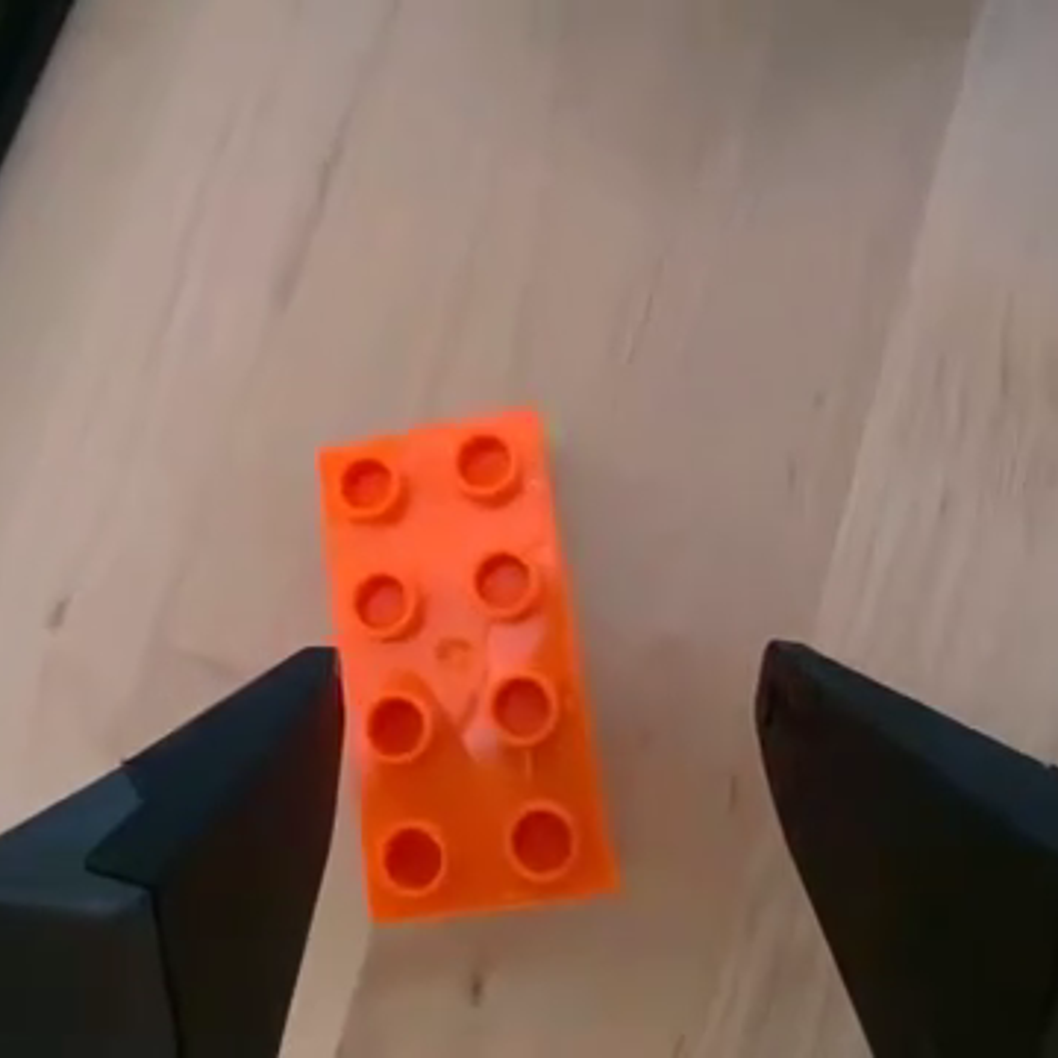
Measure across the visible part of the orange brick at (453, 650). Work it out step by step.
Real span ≈ 6.1 cm
Endpoints: (418, 426), (495, 908)
Span in pixels = sqrt((495 - 418)^2 + (908 - 426)^2) = 488 px
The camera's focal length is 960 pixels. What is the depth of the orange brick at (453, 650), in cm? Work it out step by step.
Distance from the camera = focal length * real span / span in pixels = 960 * 6.1 / 488 = 12.0 cm
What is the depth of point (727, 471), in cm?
13.9
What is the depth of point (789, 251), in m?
0.144
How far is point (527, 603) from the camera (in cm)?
11.7
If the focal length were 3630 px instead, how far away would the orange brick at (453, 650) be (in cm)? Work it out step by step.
Distance from the camera = focal length * real span / span in pixels = 3630 * 6.1 / 488 = 45.4 cm
